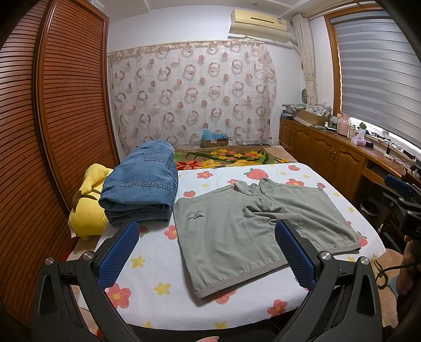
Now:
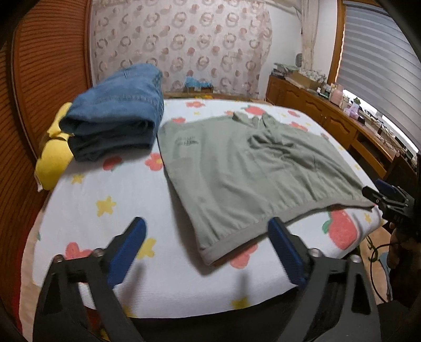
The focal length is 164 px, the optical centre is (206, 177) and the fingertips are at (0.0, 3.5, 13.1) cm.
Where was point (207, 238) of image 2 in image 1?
[199, 285]
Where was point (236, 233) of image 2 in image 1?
[219, 282]
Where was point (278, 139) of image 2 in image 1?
[267, 207]
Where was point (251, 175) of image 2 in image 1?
[240, 241]
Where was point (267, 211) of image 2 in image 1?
[245, 268]
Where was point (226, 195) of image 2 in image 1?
[218, 257]
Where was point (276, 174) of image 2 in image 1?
[261, 237]
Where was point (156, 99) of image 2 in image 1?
[170, 182]
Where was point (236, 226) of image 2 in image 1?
[220, 279]
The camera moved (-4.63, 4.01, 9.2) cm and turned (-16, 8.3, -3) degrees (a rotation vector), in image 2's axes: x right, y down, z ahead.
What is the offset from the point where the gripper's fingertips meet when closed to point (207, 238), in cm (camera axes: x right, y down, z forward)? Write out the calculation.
In image 1: (199, 285)
Lens distortion: large, but it mostly cancels out here
Corrected for the turn = (199, 285) rotated by (16, -8.3, 3) degrees = (173, 228)
Shift in x = 173 − 207 = -34 px
Pixels from centre = 173 − 206 = -33 px
Depth = (focal length × move right − pixels from centre × move ahead) ÷ shift = (164 × (-4.63) − (-33) × 9.2) ÷ (-34) = (-759.32 − (-303.6)) ÷ (-34) = -455.72 ÷ (-34) = 13.4 cm
Right of the camera ≈ 0.1 cm
Down from the camera ≈ 5.3 cm
From the fingertips = (right, down, depth) − fingertips = (0.1, 5.3, 13.4) − (0.0, 3.5, 13.1) = (0.1, 1.8, 0.3) cm
Between the fingers? no
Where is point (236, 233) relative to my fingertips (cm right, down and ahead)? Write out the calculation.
In image 1: (219, 282)
Lens distortion: large, but it mostly cancels out here
Corrected for the turn = (219, 282) rotated by (16, -8.3, 3) degrees = (191, 226)
Shift in x = 191 − 236 = -45 px
Pixels from centre = 191 − 206 = -15 px
Depth = (focal length × move right − pixels from centre × move ahead) ÷ shift = (164 × (-4.63) − (-15) × 9.2) ÷ (-45) = (-759.32 − (-138)) ÷ (-45) = -621.32 ÷ (-45) = 13.8 cm
Right of the camera ≈ 2.7 cm
Down from the camera ≈ 5.0 cm
From the fingertips = (right, down, depth) − fingertips = (2.7, 5.0, 13.8) − (0.0, 3.5, 13.1) = (2.7, 1.5, 0.7) cm
Between the fingers? maybe
